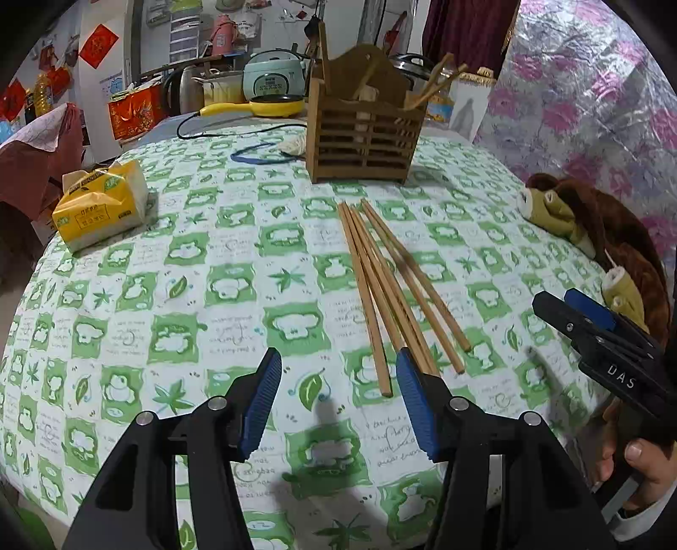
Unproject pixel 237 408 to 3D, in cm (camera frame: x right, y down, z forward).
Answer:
(-3.2, 3.7, 7.0)

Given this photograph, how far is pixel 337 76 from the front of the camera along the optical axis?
25.5 cm

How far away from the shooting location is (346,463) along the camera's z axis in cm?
12.8

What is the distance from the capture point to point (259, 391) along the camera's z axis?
81 mm

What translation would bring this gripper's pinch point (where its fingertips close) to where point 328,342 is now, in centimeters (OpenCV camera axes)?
(-0.8, 0.4, 5.2)

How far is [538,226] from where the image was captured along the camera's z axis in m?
0.36

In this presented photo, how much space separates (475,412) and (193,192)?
1.166 feet

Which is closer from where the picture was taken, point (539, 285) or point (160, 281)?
point (160, 281)

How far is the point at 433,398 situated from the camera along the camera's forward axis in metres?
0.08

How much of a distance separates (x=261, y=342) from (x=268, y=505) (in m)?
0.11

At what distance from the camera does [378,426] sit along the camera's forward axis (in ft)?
0.48

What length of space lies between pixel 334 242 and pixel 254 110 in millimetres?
540

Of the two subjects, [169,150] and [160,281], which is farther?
[169,150]

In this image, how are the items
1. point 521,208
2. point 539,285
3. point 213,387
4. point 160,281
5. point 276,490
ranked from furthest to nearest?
point 521,208
point 539,285
point 160,281
point 213,387
point 276,490

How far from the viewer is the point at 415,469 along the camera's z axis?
128 mm

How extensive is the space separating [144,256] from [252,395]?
222 mm

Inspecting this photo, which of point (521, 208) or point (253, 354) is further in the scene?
point (521, 208)

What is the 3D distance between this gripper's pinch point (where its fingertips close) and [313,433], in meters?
0.06

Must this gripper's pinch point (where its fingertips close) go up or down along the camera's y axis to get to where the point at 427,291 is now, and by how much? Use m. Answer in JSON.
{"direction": "up", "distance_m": 0.032}

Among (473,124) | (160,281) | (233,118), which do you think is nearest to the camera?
(160,281)

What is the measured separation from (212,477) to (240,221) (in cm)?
25.1

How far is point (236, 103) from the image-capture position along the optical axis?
694 mm

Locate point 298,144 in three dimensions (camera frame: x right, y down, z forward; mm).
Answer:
(-63, -222, 354)

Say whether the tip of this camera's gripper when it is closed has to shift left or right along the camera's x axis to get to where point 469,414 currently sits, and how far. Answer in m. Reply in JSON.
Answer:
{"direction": "right", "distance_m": 0.040}

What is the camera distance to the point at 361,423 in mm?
147

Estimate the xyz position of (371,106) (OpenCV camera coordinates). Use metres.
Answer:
(0.038, -0.218, 0.256)

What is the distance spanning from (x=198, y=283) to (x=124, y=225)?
0.15 meters
